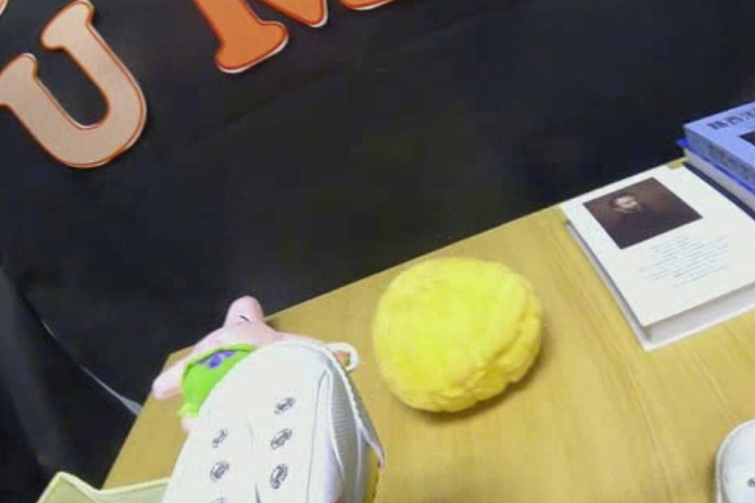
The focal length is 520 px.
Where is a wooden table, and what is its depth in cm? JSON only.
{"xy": [599, 491], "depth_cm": 31.7}
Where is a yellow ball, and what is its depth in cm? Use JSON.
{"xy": [457, 331], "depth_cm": 40.9}
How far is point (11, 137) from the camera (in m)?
0.790
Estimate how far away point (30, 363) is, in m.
0.979
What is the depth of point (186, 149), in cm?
75.4
